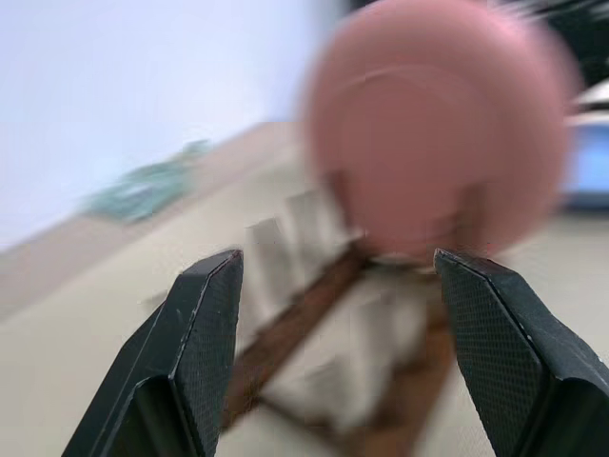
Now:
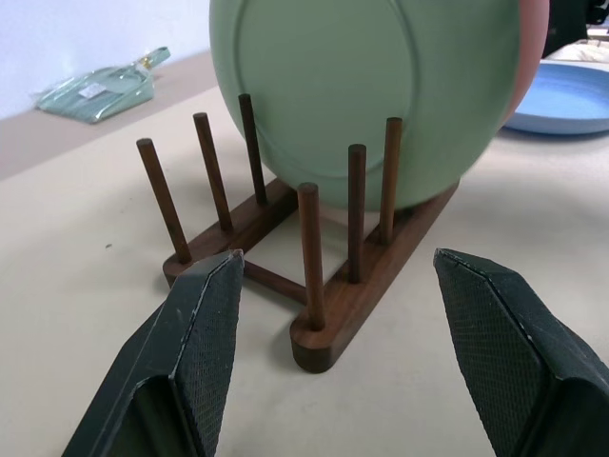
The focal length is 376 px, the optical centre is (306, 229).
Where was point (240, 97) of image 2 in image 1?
moved
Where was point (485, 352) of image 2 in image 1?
on the gripper
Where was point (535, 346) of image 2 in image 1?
on the gripper
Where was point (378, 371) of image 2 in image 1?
out of view
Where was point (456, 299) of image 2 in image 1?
on the gripper
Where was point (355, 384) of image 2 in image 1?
out of view
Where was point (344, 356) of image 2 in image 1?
out of view
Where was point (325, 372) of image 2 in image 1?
out of view
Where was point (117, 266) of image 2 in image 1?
hidden
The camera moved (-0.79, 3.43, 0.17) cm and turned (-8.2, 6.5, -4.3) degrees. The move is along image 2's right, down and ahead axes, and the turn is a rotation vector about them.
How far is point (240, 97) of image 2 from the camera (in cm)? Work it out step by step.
In image 1: it moved, so can't triangulate
Estimated depth: about 23.0 cm
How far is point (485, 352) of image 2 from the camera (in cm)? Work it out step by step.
In image 1: it moves with the camera, so can't triangulate
Estimated depth: about 7.6 cm
